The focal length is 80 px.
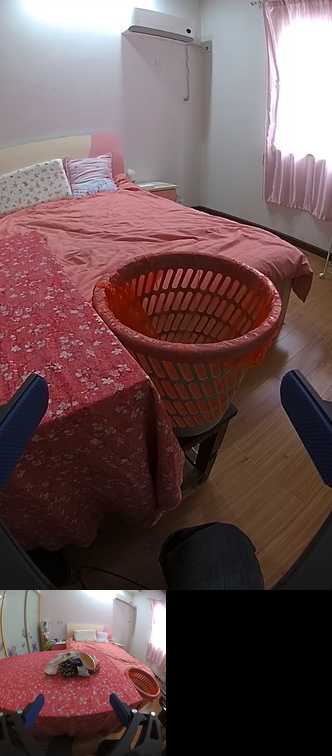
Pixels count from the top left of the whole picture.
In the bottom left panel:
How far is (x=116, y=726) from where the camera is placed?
33.4cm

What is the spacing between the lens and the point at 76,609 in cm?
183.8

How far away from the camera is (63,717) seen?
0.194 m

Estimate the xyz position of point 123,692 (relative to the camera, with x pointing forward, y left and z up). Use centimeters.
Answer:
(28.1, -16.7, -7.7)

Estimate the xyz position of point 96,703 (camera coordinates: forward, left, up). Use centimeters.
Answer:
(23.7, -4.4, -9.8)

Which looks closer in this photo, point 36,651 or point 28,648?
point 28,648

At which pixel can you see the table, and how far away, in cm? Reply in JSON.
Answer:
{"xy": [26, 687], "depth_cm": 26.4}

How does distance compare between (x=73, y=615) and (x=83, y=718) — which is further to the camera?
(x=73, y=615)

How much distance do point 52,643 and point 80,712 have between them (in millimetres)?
2173

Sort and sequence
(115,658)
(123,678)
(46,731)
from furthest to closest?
1. (115,658)
2. (123,678)
3. (46,731)

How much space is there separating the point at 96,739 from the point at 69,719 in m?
0.735

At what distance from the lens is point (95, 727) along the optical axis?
0.274 meters

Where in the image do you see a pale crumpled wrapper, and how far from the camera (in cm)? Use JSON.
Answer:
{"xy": [83, 671], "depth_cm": 33.0}

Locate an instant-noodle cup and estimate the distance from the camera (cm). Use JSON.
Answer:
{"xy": [88, 662], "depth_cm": 33.3}

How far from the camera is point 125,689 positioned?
0.293 m

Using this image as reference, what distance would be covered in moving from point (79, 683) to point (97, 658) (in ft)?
0.956

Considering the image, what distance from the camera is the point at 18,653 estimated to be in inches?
41.03

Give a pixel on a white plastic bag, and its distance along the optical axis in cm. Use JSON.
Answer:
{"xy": [53, 665], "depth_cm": 33.6}

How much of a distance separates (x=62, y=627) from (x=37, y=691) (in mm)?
2387

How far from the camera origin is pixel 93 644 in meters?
1.930

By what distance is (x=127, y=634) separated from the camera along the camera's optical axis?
2.555 metres
